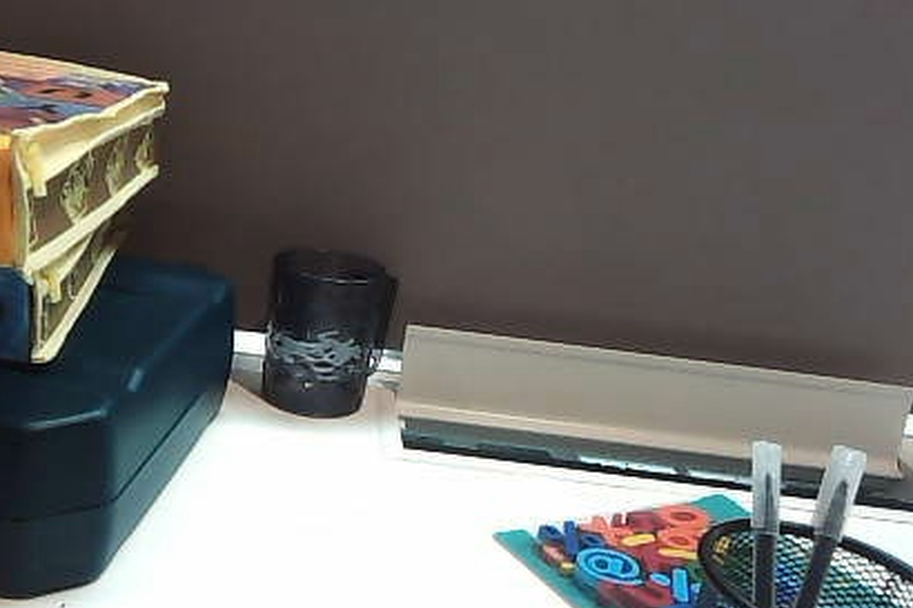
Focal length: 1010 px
**Question:** How much is the width of the dark mug? Answer in centimeters.
**Answer:** 8.1

**Question:** Give me the range from the camera to the dark mug. Answer in centimeters.
**Answer:** 65.9

**Question:** how long the dark mug in real life
Answer in centimeters.
**Answer:** 11.8

